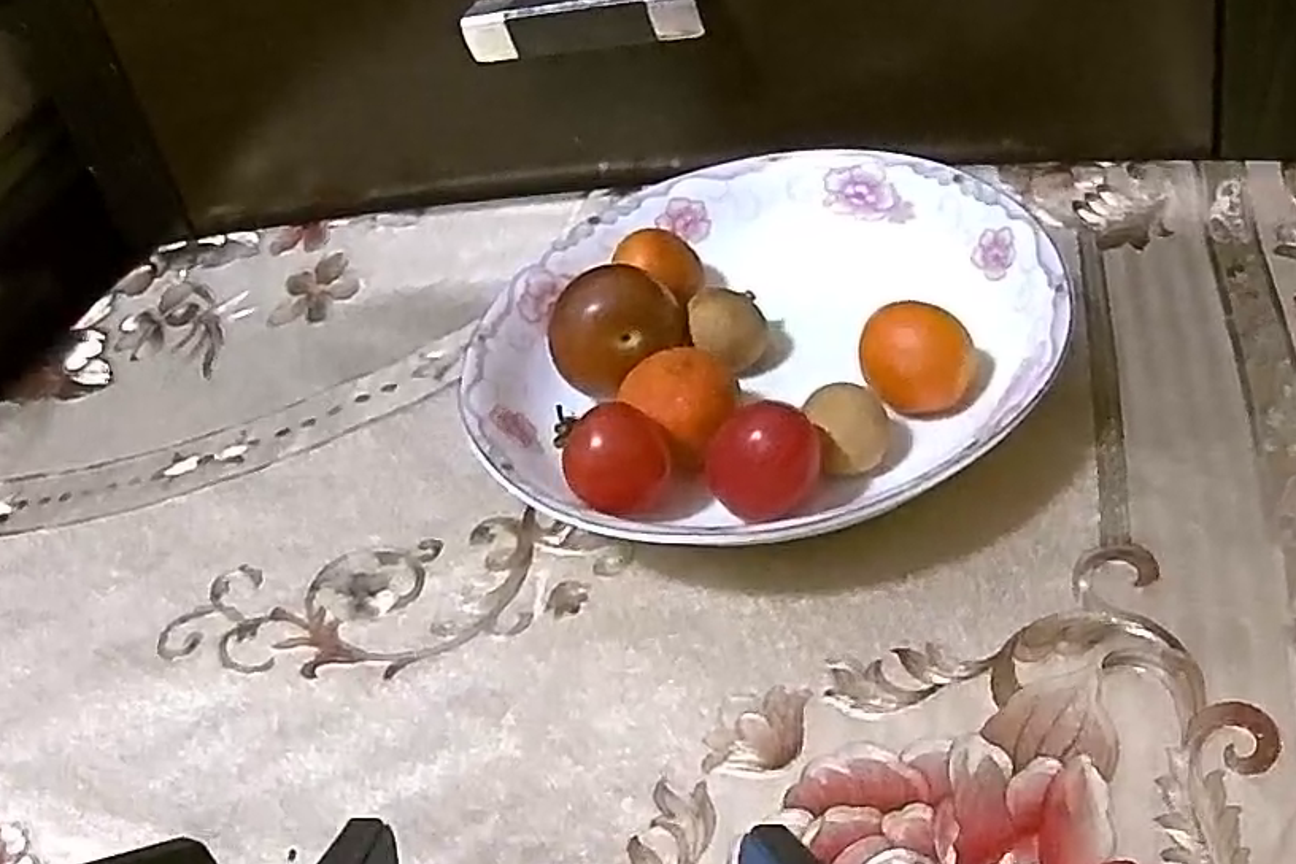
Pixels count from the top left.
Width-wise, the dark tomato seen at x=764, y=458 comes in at 2.7 cm.
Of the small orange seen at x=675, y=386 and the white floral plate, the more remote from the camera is the white floral plate.
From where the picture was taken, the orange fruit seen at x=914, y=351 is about 30.3 cm away.
